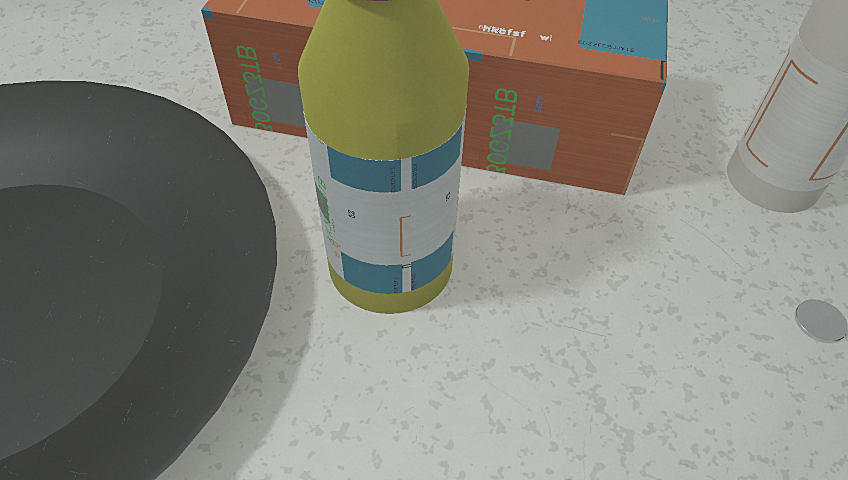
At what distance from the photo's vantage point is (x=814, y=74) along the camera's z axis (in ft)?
0.87

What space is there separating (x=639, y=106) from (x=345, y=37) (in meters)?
0.14

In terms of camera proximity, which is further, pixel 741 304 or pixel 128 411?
pixel 741 304

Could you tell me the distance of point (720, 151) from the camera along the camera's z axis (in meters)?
0.34

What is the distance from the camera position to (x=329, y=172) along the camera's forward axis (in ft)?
0.72

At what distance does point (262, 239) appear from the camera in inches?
10.66

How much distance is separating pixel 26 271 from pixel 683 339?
27.3cm

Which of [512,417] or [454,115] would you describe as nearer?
[454,115]

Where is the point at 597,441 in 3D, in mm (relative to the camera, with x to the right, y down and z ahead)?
(63, 73, 245)

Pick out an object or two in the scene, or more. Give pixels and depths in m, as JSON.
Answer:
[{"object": "box", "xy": [524, 80], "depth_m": 0.282}]

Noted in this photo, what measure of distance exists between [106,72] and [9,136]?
0.231 ft

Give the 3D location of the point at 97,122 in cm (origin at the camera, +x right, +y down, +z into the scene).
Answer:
(-15.6, -5.6, 32.1)

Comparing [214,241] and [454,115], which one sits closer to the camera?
[454,115]

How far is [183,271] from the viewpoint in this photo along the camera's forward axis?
0.917ft

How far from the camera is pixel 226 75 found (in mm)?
319

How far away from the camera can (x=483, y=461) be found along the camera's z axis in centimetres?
24.0

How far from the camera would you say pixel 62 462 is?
22.7cm

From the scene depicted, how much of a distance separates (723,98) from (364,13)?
0.26m
